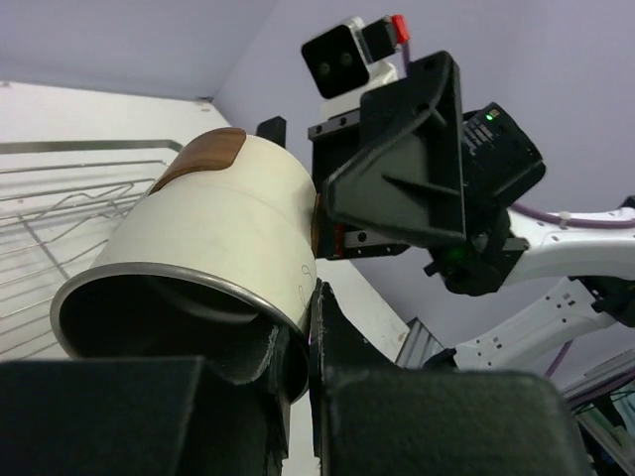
Operator: Of the brown-and-cream cup @ x=218, y=228 and the point at x=153, y=447, which has the smaller depth?
Robot: point at x=153, y=447
Operator: Does the camera see the point at x=20, y=322 from a shorter distance than the point at x=81, y=238?
Robot: Yes
Operator: From the camera's point of view, is the point at x=201, y=186 more than 20 cm away?
Robot: No
